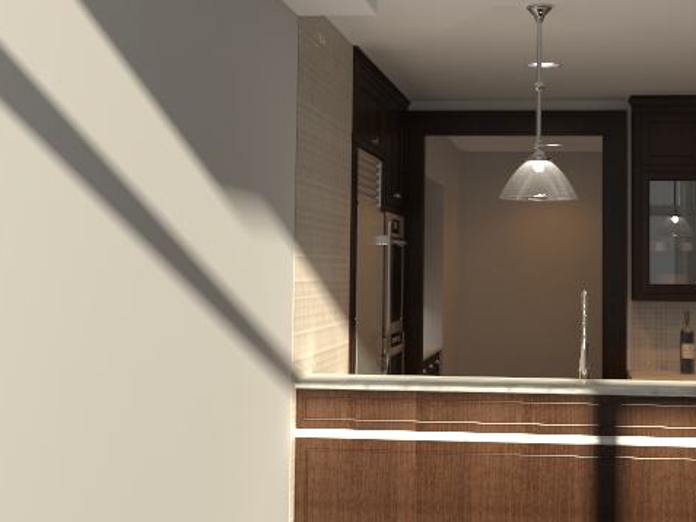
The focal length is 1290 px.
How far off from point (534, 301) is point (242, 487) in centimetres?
768

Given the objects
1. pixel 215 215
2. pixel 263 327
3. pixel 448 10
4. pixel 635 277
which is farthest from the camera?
pixel 635 277

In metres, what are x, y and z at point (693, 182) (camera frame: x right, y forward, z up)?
(2.09, 7.67, 0.47)

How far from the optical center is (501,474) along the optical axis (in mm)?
4874

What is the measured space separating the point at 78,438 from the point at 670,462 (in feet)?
8.72

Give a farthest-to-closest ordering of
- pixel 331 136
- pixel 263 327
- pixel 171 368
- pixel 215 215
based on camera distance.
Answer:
pixel 331 136
pixel 263 327
pixel 215 215
pixel 171 368

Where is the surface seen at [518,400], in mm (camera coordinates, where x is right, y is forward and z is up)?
(643, 4856, -522)

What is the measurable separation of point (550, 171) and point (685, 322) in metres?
2.97

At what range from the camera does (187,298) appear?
3579 mm

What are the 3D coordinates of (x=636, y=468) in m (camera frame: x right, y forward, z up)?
(1.07, 4.79, -0.77)

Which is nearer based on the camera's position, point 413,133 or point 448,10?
point 448,10

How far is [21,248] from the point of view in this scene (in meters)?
2.50

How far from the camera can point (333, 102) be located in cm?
567

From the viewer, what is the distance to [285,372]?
15.8ft

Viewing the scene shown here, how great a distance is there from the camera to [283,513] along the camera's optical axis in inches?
190

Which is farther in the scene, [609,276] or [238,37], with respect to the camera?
[609,276]

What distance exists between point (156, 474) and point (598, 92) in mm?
4969

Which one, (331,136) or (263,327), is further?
(331,136)

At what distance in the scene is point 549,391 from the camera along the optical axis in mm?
4819

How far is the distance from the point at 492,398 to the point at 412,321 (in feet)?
11.1

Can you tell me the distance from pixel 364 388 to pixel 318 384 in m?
0.17

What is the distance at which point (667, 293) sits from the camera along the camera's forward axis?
7694 mm

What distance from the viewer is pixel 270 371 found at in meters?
4.58
